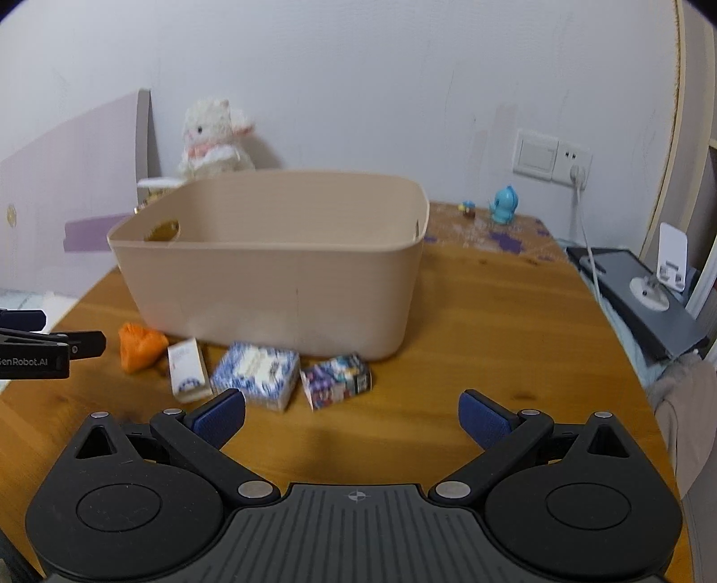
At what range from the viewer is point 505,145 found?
541 millimetres

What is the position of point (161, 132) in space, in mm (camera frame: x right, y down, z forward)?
(-456, -427, 595)

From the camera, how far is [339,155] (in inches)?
23.93

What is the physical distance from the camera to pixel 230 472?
62 mm

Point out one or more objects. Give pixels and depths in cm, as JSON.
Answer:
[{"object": "varnished wooden table", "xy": [470, 323], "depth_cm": 34.2}]

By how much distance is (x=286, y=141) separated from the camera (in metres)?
0.60

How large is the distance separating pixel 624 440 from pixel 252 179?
432 millimetres

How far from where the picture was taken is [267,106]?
0.55 meters

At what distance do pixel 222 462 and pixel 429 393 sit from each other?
22.6 cm

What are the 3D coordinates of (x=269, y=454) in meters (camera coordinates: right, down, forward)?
(-0.064, 0.100, 0.224)

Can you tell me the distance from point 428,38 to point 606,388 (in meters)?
0.61

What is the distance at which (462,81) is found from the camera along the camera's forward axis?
0.48m

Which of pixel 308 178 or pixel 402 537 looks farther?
pixel 308 178

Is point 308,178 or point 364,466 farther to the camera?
point 308,178

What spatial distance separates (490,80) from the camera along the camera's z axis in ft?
1.53

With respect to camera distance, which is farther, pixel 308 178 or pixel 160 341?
pixel 308 178

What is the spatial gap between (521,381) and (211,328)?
0.28 m

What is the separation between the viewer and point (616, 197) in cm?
54.1
